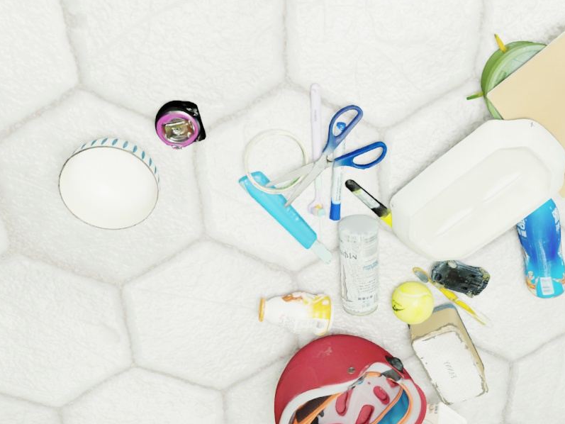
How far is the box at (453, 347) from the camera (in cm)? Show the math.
Edges: (435, 307), (478, 396)
True size ≈ 16.2 cm
Size in pixels = √((478 − 435)² + (396 − 307)²) = 99 px
Focal length ≈ 650 px
Depth = focal length × true size ÷ size in pixels = 650 × 16.2 ÷ 99 = 106.4 cm
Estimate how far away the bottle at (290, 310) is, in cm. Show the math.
Edges: (258, 309), (331, 317)
True size ≈ 11.0 cm
Size in pixels = √((331 − 258)² + (317 − 309)²) = 73 px
Depth = focal length × true size ÷ size in pixels = 650 × 11.0 ÷ 73 = 97.9 cm
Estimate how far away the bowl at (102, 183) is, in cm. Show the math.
Edges: (57, 184), (159, 185)
True size ≈ 12.8 cm
Size in pixels = √((159 − 57)² + (185 − 184)²) = 102 px
Depth = focal length × true size ÷ size in pixels = 650 × 12.8 ÷ 102 = 81.6 cm
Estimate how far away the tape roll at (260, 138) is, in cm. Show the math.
Edges: (242, 161), (308, 161)
True size ≈ 8.7 cm
Size in pixels = 308 − 242 = 66 px
Depth = focal length × true size ÷ size in pixels = 650 × 8.7 ÷ 66 = 85.7 cm
